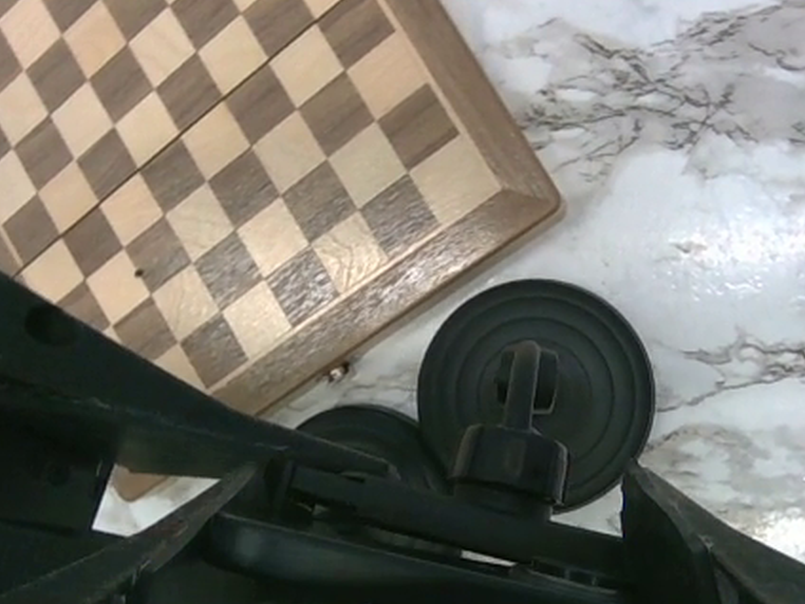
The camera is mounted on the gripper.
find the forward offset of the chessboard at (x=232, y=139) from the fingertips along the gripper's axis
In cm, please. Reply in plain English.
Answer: Looking down the gripper's axis, the fingertips are behind the chessboard at (x=232, y=139) by 25.9 cm.
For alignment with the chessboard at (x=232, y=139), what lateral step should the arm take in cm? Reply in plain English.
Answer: The horizontal offset in the image from the tool tip to the chessboard at (x=232, y=139) is 11.6 cm to the left.
